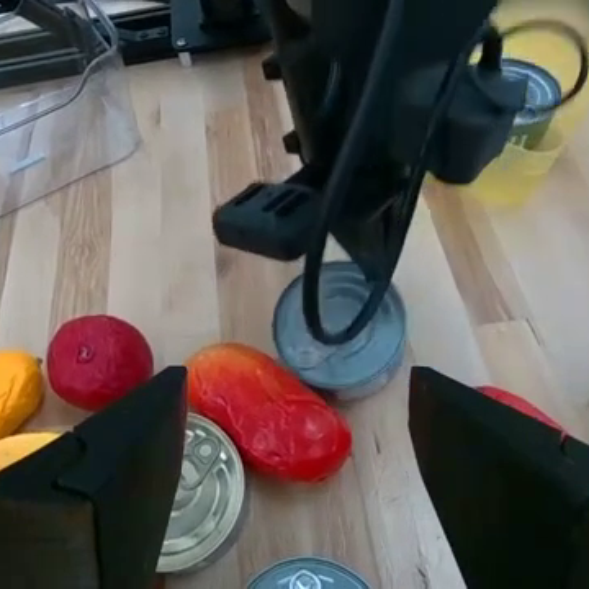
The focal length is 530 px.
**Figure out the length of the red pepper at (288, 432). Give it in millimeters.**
106 millimetres

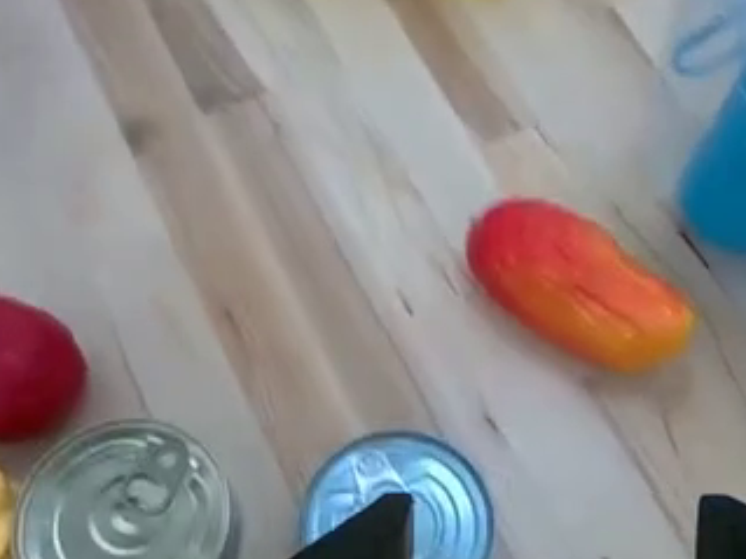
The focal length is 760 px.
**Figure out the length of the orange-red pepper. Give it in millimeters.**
111 millimetres

